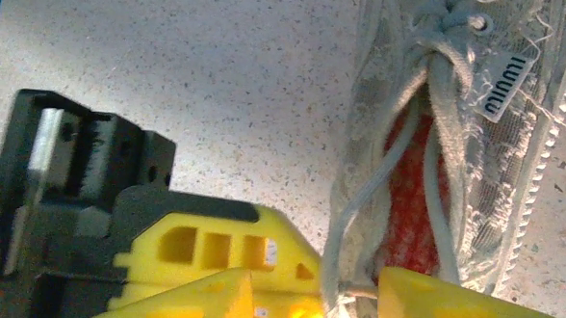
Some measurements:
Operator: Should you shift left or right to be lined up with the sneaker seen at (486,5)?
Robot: right
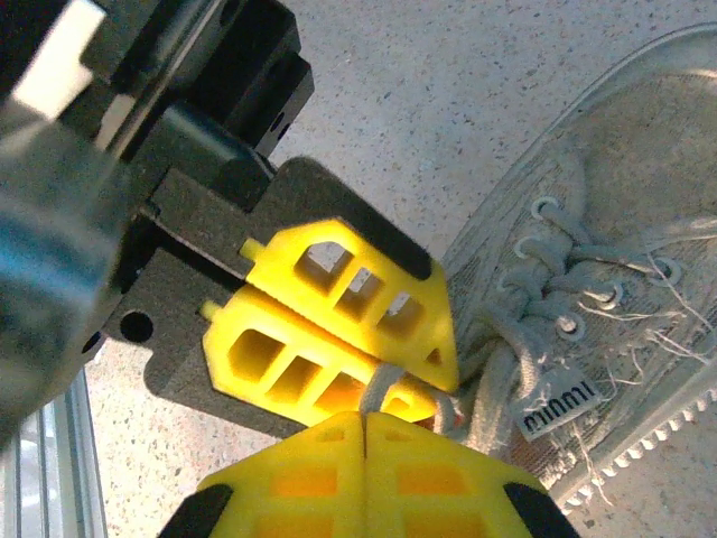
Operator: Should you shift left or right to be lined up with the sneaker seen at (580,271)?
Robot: right
